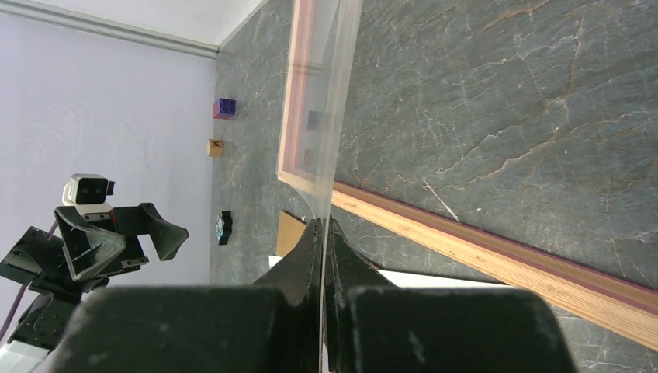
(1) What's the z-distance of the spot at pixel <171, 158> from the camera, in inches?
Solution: roughly 34.7 in
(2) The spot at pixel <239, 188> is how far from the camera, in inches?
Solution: roughly 26.4 in
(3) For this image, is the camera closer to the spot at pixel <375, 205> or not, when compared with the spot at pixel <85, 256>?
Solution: yes
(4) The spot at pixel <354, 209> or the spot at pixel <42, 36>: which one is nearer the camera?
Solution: the spot at pixel <354, 209>
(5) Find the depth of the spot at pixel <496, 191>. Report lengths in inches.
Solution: roughly 8.8 in
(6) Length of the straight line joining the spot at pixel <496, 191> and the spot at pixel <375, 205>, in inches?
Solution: roughly 4.2 in
